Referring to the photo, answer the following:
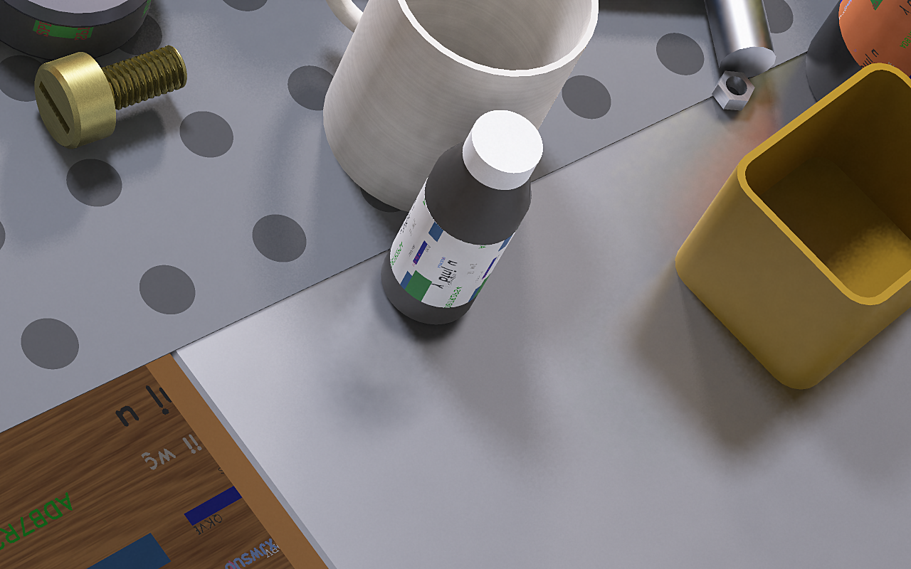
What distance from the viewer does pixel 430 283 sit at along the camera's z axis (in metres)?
1.249

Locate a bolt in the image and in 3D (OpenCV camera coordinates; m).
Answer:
(98,92), at (-0.149, -0.080, 1.242)

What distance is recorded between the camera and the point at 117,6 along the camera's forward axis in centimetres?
126.8

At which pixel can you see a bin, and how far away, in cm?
(834, 213), 136.9 cm

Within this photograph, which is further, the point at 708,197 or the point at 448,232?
the point at 708,197

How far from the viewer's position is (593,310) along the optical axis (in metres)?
1.305

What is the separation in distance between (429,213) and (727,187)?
0.461ft

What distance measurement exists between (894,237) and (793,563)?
0.184 m

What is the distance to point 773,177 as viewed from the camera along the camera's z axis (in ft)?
4.430

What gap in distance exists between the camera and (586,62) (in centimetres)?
137.3

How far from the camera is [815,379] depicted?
131.1 cm

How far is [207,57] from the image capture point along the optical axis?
1.312 meters

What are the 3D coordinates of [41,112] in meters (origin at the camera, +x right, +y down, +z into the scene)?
(-0.176, -0.073, 1.265)

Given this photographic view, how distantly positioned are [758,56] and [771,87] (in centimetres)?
2.4

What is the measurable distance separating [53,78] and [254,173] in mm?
100

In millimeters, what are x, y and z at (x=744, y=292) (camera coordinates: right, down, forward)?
(126, 4, 1300)

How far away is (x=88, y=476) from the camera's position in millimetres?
1886

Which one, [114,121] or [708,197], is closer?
[114,121]
